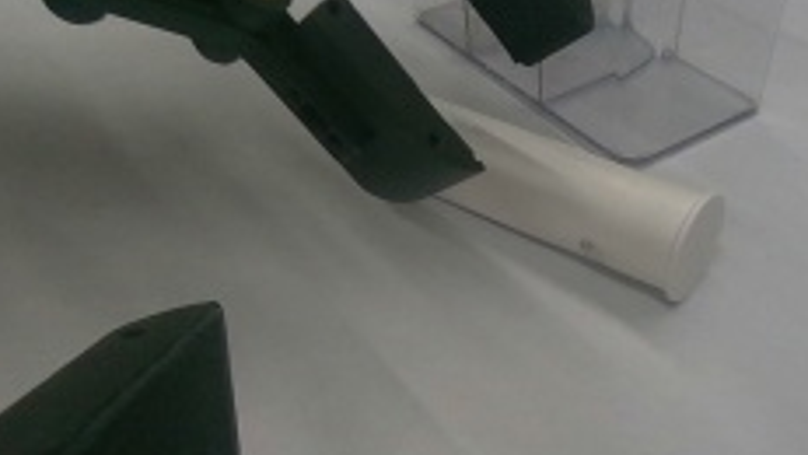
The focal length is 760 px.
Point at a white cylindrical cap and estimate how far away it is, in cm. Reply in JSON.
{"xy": [631, 222], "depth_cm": 17.1}
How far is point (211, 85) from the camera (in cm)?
26.0
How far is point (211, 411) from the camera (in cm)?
7.7
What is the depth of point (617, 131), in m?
0.217
